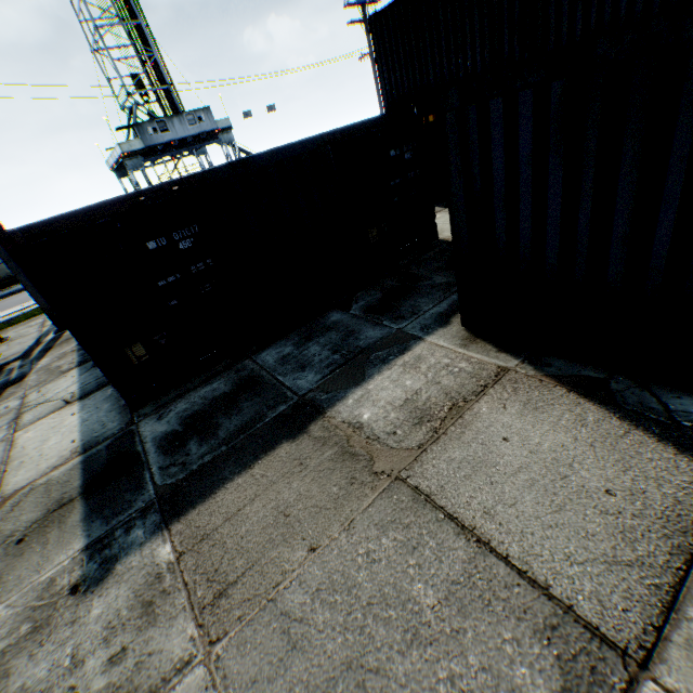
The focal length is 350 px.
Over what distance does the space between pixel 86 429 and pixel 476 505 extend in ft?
20.1

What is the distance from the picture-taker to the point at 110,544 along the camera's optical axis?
145 inches

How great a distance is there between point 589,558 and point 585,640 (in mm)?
523

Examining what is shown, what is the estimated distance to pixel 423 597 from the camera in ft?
8.30

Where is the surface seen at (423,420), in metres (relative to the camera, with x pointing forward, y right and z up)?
(3.95, 0.88, -0.85)

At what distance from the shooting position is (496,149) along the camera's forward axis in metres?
3.67

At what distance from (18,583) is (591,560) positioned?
5.32m

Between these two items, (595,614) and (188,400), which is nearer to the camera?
(595,614)

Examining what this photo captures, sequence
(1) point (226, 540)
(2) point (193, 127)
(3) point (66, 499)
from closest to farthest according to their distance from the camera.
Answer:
(1) point (226, 540) < (3) point (66, 499) < (2) point (193, 127)

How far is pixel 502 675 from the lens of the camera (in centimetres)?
209

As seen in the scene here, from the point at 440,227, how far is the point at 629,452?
8.01 meters

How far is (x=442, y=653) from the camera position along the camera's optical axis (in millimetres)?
2246

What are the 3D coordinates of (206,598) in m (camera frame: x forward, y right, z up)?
(2.94, -1.19, -2.14)

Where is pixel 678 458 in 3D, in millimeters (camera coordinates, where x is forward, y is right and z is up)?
(2867, 2746, -927)

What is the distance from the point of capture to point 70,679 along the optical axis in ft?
8.85

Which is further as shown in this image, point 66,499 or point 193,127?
point 193,127

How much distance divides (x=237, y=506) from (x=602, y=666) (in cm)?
311

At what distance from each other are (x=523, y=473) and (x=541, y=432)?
0.54 metres

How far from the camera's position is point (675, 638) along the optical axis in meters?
2.03

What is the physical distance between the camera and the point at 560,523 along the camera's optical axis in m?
2.70

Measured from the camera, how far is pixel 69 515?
419 cm

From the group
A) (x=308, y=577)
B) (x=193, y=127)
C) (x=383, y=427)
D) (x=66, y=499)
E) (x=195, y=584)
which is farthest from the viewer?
(x=193, y=127)

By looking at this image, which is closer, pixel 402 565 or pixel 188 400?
pixel 402 565
